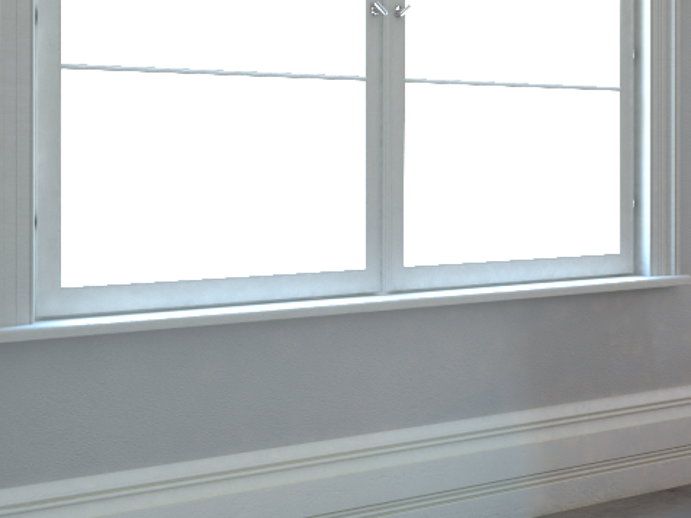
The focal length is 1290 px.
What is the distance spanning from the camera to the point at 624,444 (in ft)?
15.2

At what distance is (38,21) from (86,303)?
2.54 ft

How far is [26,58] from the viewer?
3.34 meters

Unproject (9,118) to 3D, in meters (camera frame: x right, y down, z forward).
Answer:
(-0.87, -0.36, 3.32)

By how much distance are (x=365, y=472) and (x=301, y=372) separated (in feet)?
1.25

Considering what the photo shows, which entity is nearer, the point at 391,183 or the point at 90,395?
the point at 90,395

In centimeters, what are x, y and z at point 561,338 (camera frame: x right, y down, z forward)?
(75, 27, 448)

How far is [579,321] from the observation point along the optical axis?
4.53 metres

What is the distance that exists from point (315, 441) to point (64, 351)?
2.81 ft

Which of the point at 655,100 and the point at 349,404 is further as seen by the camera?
the point at 655,100

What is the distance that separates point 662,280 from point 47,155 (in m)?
2.32

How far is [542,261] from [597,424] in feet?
2.02

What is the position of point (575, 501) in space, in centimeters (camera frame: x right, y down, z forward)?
(79, 83, 451)

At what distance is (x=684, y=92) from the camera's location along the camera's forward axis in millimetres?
4756

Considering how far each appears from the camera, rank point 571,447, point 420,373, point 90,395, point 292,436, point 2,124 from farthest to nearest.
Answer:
1. point 571,447
2. point 420,373
3. point 292,436
4. point 90,395
5. point 2,124

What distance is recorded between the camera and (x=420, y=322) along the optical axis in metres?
4.14

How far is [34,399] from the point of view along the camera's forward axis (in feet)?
11.3

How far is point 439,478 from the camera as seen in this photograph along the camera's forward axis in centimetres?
416

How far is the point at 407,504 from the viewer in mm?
4113

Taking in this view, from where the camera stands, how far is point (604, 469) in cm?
458

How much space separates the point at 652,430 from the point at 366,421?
124cm

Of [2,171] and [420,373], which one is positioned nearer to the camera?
[2,171]

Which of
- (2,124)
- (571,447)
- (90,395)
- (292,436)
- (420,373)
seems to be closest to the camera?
(2,124)
